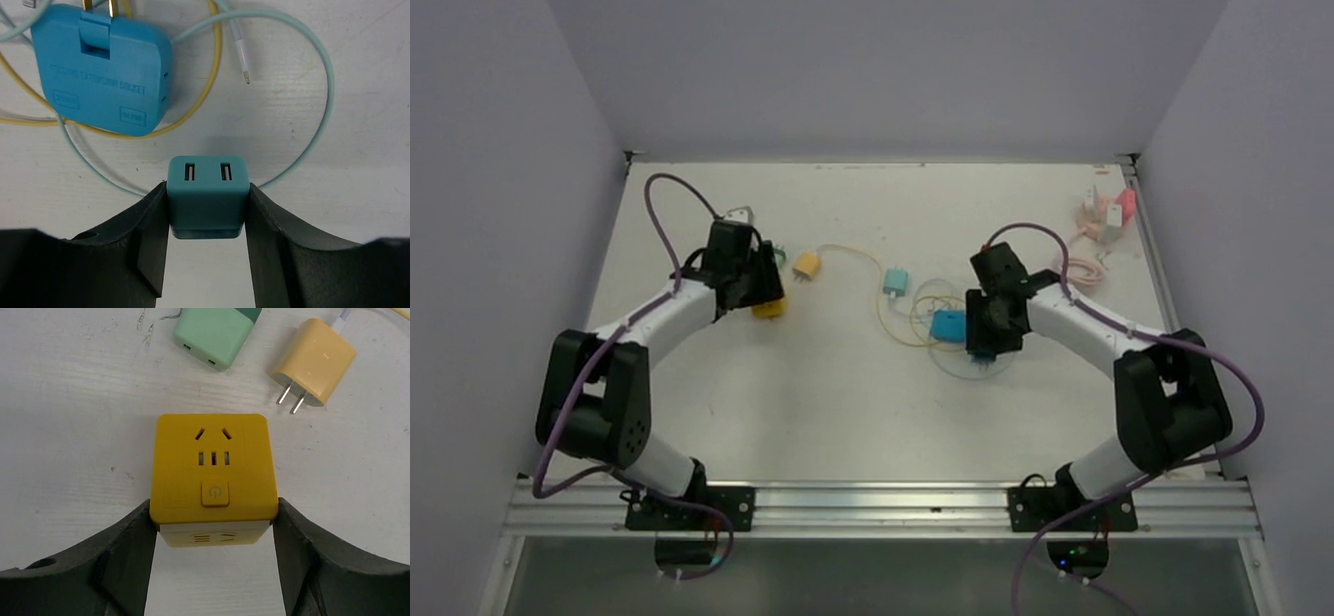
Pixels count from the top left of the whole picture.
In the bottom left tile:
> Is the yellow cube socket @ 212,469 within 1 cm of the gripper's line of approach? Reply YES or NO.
NO
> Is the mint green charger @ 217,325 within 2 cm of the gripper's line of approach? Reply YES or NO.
NO
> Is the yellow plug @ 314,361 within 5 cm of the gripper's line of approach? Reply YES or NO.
NO
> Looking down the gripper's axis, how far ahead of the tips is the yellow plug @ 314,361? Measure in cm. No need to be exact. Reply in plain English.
The approach-axis offset between the TCP and the yellow plug @ 314,361 is 8 cm.
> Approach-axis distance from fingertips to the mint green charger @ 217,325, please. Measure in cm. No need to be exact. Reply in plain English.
The gripper's remaining advance to be level with the mint green charger @ 217,325 is 9 cm.
